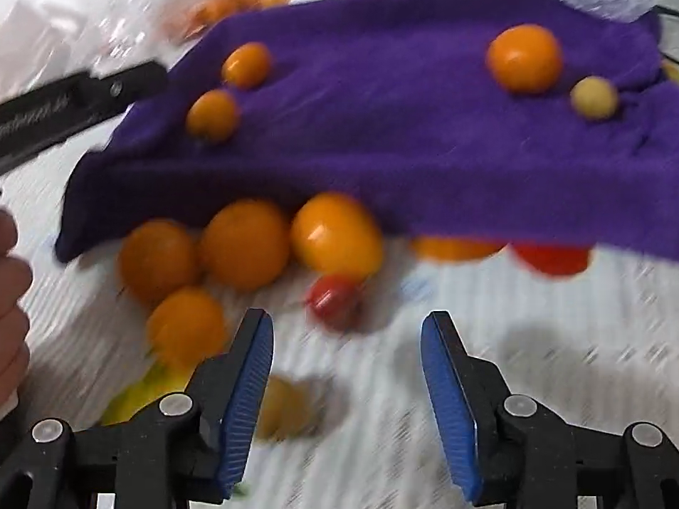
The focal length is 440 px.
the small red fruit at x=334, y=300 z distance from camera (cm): 15.7
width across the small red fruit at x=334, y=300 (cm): 2.1
